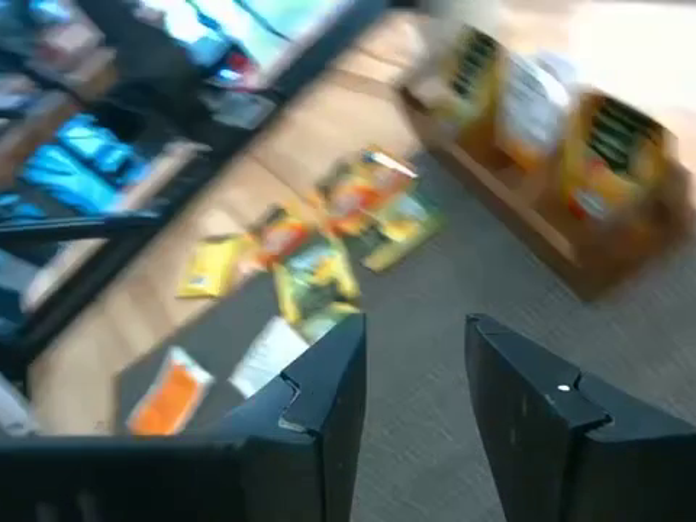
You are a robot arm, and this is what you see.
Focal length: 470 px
Input: By how much, and which way, is the wooden tray @ (593, 254) off to the side of the gripper? Measure in centimeters. Use signs: + is right.
Output: +10.7
Input: How far forward must the end effector still travel before its fingertips come level with the wooden tray @ (593, 254)? Measure in centimeters.
Output: 14.8
